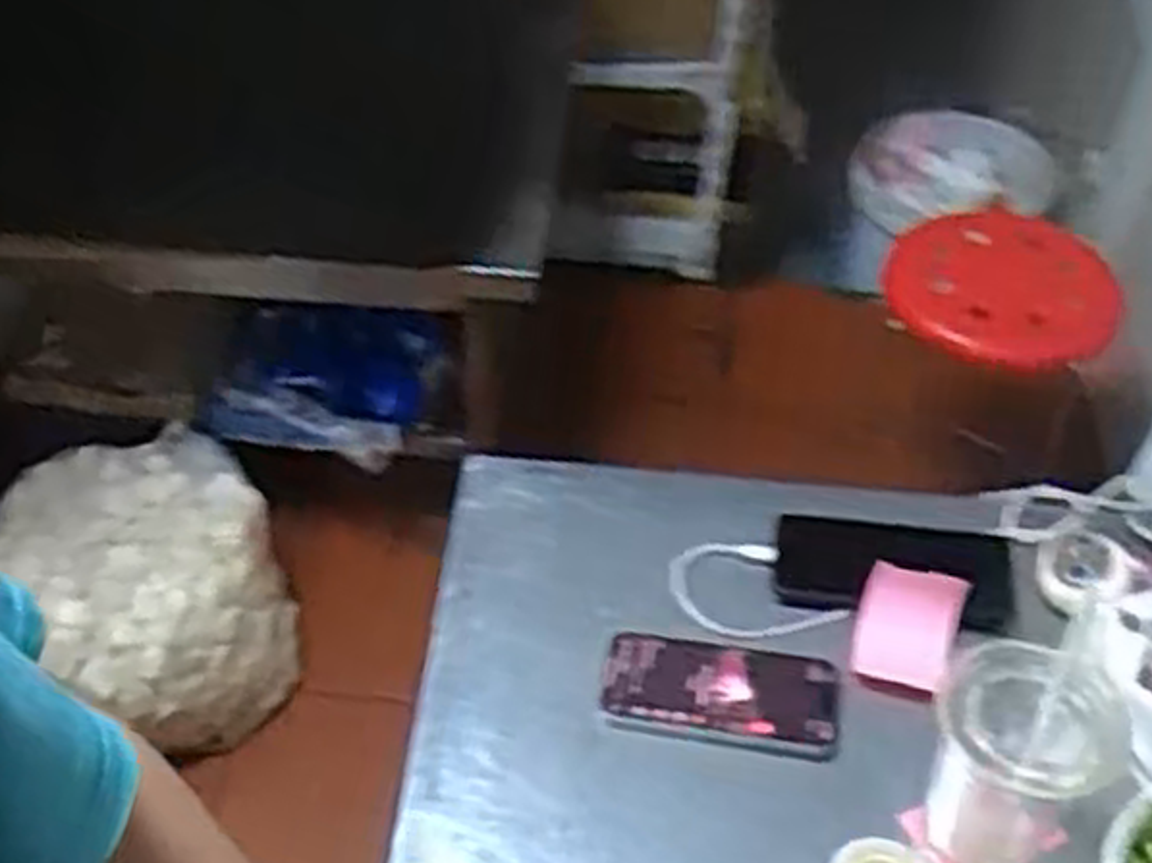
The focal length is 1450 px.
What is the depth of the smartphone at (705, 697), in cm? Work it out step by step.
Edges: (601, 672), (840, 714)
Physical size across the view: about 15.3 cm
Size in the image = sqrt((840 - 601)^2 + (714 - 672)^2) = 243 px
Distance from the camera = focal length * physical size / size in the image = 1450 * 15.3 / 243 = 91.3 cm
